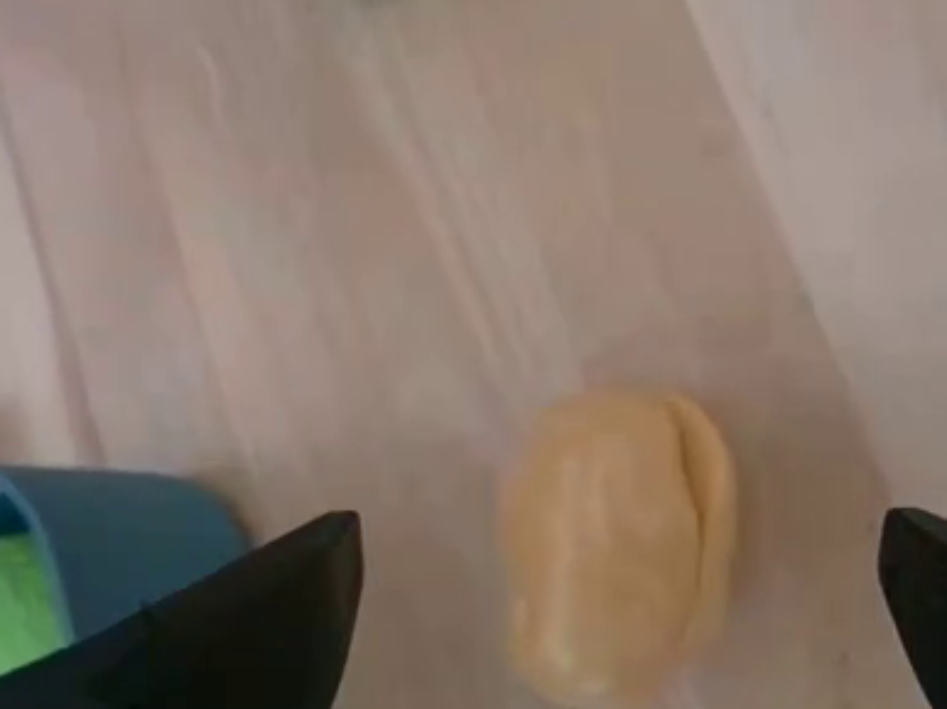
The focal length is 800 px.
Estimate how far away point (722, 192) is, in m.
0.156
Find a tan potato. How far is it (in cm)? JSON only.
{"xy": [619, 504], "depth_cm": 13.0}
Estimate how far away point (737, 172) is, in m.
0.155
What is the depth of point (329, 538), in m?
0.094
